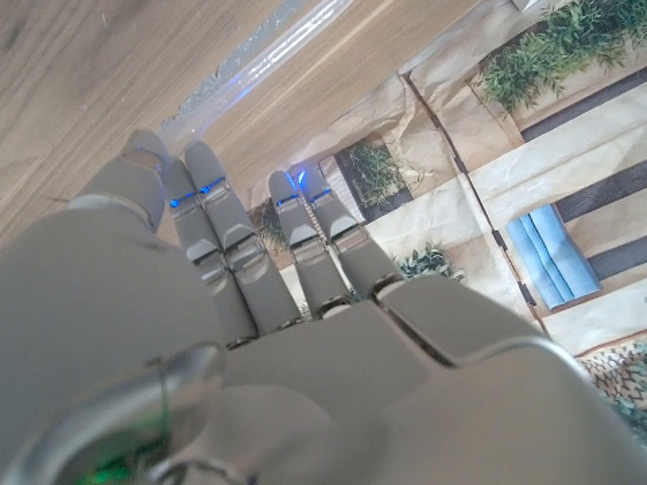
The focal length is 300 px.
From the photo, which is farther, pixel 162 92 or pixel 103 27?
pixel 162 92

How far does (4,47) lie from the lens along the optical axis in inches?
5.70

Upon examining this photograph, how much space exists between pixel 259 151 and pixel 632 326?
519 millimetres

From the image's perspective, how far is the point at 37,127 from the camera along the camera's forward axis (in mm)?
191

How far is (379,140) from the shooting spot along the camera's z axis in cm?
48.9

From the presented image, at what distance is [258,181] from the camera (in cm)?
52.9

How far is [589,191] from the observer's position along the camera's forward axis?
0.441 metres

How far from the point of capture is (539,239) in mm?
446

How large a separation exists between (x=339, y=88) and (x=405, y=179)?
0.157 m

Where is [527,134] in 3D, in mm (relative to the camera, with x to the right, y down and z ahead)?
(263, -131, 445)

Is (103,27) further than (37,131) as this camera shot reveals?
No

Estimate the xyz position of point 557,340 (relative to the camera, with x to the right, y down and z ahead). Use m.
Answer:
(0.298, 0.118, 0.440)

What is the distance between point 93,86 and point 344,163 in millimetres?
361

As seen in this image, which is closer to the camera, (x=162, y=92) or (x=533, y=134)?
(x=162, y=92)

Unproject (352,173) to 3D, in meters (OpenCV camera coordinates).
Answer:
(0.041, -0.101, 0.495)

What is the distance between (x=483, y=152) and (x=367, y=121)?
16.9cm

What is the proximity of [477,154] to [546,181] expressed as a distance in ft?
0.290

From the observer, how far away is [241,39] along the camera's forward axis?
247mm

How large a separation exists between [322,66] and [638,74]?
0.394 meters

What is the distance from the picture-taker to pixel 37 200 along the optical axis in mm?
244

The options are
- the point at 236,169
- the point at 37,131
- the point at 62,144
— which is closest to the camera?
the point at 37,131

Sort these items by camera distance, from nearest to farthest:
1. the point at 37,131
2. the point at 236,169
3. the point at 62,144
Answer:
the point at 37,131 → the point at 62,144 → the point at 236,169

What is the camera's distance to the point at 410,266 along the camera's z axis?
1.582 feet
